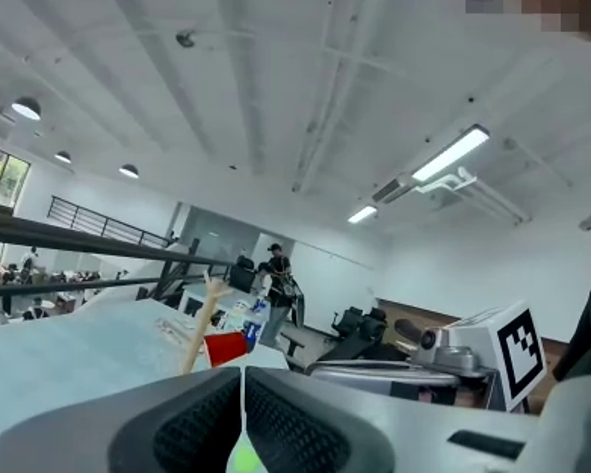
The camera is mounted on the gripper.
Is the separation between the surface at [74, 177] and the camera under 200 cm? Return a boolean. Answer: False
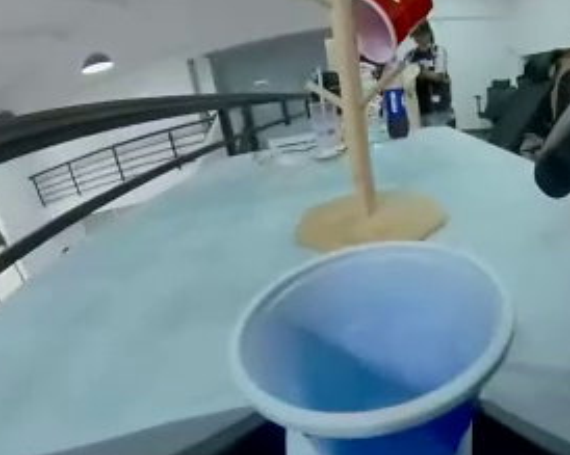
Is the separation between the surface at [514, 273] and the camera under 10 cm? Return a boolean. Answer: False
